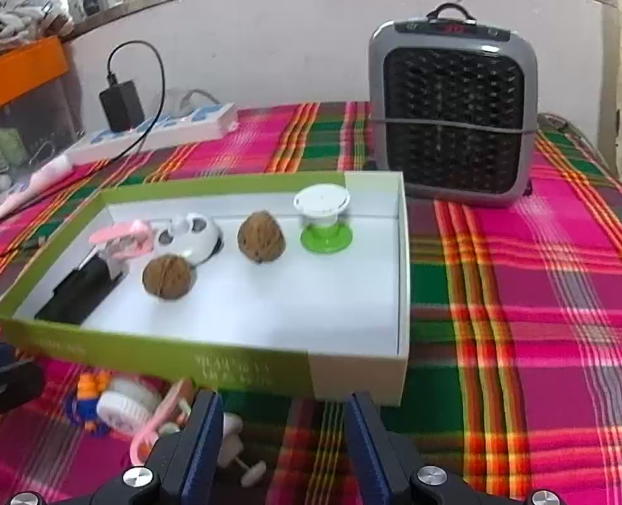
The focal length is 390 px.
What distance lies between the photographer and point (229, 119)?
46.5 centimetres

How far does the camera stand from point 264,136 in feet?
1.424

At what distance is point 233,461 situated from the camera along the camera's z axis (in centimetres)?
13.8

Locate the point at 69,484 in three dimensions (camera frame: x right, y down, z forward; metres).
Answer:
(-0.111, 0.104, 0.131)

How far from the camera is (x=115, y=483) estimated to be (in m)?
0.065

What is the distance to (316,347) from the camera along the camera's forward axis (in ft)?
0.607

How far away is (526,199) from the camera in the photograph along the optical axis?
0.279 metres

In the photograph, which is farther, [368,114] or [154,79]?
[154,79]

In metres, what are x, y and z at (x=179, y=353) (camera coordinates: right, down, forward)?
(-0.056, 0.042, 0.156)

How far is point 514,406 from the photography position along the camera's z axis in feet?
0.479

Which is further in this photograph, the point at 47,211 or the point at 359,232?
the point at 47,211

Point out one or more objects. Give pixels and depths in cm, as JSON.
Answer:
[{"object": "grey heater", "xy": [452, 113], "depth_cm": 23.3}, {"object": "green box", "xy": [220, 364], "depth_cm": 15.5}, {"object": "small blue-orange toy", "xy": [86, 392], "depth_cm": 15.0}, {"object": "white round gadget", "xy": [124, 408], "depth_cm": 13.9}, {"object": "green-and-white spool", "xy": [324, 221], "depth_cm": 23.1}]

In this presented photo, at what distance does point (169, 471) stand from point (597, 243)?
29.3 centimetres

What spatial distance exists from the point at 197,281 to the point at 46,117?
546mm

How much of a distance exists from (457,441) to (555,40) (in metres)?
0.596

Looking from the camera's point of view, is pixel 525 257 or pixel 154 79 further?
pixel 154 79

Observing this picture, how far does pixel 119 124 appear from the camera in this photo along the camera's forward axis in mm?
465

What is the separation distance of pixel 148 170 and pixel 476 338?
36.4 cm
